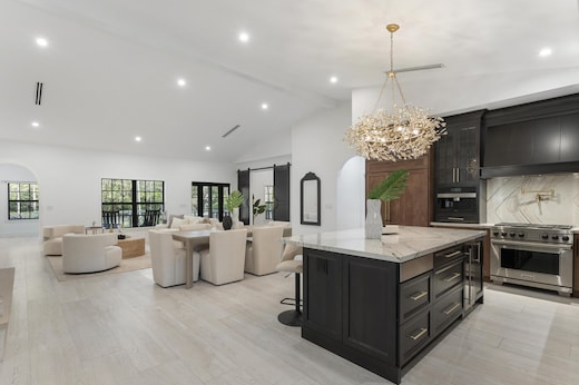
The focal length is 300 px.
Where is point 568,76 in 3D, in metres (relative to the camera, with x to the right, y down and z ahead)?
(3.56, -1.48, 3.93)

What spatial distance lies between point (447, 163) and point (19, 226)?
14210 millimetres

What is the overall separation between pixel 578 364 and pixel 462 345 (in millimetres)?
827

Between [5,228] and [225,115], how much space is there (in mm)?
9468

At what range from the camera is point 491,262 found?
179 inches

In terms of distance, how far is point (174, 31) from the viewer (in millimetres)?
4278

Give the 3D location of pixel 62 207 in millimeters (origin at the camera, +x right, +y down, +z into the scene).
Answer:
(-6816, 465, 9112)

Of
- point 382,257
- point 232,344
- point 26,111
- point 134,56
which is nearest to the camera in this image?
point 382,257

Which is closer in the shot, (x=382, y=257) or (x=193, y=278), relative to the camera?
(x=382, y=257)

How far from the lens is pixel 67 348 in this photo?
8.65ft

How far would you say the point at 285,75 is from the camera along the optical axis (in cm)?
558

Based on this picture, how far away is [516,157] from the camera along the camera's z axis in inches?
182

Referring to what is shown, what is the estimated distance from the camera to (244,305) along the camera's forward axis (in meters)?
3.73

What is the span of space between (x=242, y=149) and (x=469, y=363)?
33.4ft

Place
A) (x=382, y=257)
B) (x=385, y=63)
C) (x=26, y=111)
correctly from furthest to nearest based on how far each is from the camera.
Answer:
(x=26, y=111), (x=385, y=63), (x=382, y=257)

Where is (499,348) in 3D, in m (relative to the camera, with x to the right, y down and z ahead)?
(1.87, 1.40, 2.66)

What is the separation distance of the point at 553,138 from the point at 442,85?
1.76m

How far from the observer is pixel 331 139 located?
7.73m

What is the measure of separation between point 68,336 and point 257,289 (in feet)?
7.39

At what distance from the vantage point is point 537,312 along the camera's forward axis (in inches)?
139

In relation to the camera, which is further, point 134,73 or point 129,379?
point 134,73

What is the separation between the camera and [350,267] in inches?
95.5
